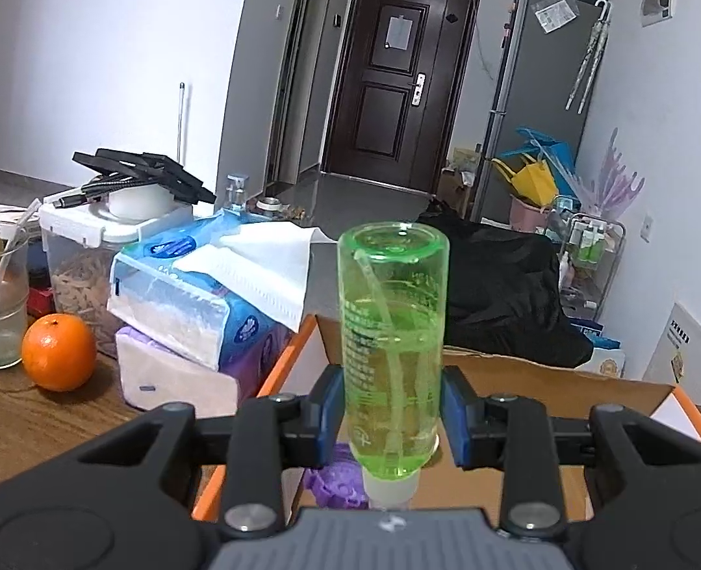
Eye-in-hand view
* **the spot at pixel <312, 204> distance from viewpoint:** 3.660m.
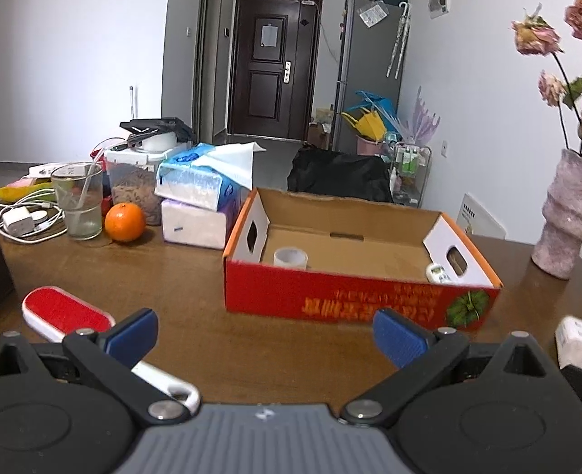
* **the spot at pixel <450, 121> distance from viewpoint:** 1.749m.
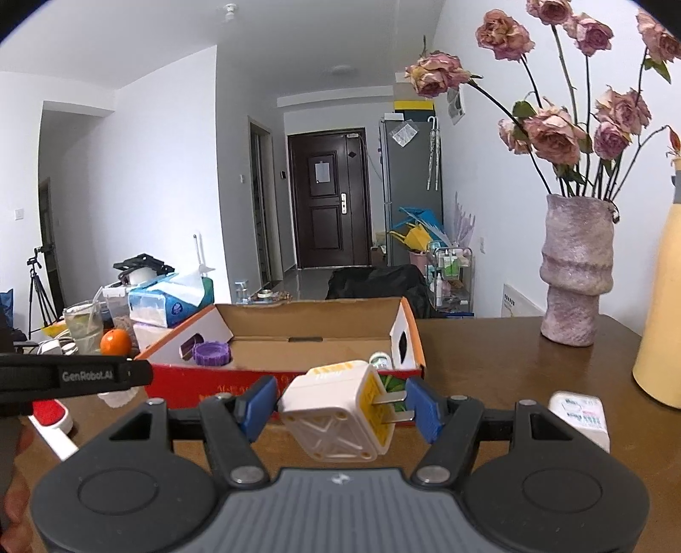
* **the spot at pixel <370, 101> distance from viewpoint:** 4.010m.
